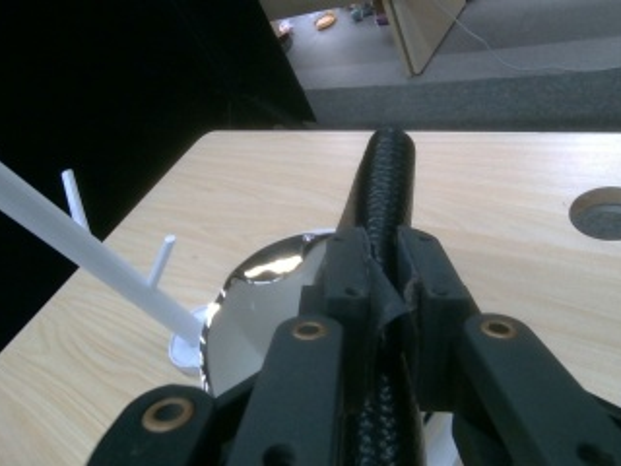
Which is closer: the point at (420, 377), the point at (513, 255)?

the point at (420, 377)

Which is further off, the point at (249, 286) or the point at (606, 212)?

the point at (606, 212)

The point at (78, 313) or the point at (340, 47): which one is nearer the camera?

the point at (78, 313)

Please give distance of the point at (606, 212) from the point at (513, 255). Roughly is fine.

8 centimeters

